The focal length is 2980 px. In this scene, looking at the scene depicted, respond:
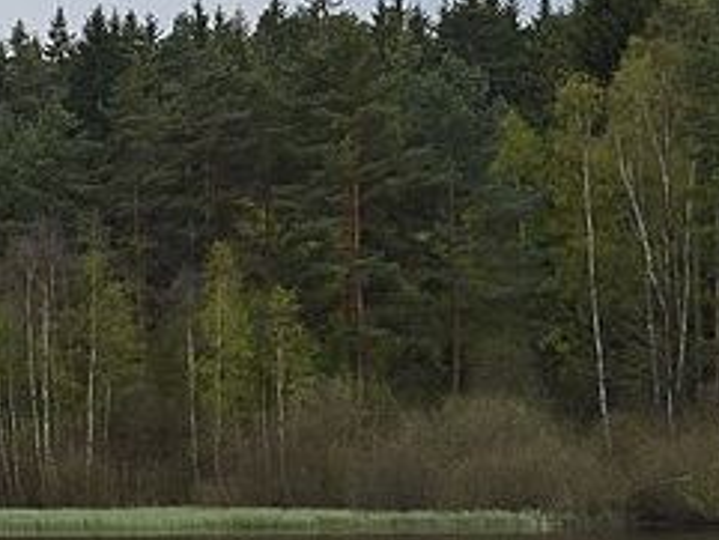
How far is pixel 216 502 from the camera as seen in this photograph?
72.3 metres

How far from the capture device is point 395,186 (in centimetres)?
7701

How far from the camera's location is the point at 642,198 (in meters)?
75.7

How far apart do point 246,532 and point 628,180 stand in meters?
14.3

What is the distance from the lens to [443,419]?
234 feet

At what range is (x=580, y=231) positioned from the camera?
250 feet

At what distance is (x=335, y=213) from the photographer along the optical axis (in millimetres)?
77325

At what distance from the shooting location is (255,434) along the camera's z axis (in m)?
73.4

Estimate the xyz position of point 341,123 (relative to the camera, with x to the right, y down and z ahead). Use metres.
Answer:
(-0.66, -3.69, 76.85)

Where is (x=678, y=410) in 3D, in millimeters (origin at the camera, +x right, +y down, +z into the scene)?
(7077, 3261, 73589)

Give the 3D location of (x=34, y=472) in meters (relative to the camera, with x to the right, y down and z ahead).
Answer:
(-8.21, 5.12, 75.08)

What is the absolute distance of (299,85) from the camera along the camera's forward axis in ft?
260

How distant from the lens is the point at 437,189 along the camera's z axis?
79.4 meters
